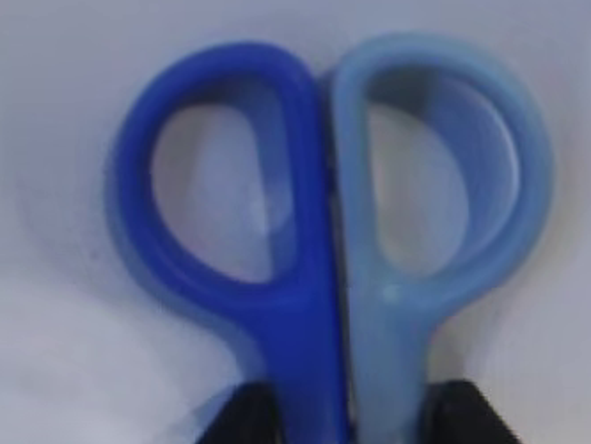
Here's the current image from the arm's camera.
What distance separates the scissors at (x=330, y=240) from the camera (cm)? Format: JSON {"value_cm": 10.7}
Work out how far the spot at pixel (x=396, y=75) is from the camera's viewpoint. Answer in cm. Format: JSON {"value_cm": 10.4}
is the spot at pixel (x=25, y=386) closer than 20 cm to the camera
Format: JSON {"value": true}
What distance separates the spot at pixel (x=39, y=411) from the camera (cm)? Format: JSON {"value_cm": 12.0}
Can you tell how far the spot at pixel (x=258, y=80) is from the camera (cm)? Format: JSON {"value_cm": 10.4}
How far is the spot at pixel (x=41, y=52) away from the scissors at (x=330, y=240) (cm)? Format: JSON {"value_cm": 4.1}
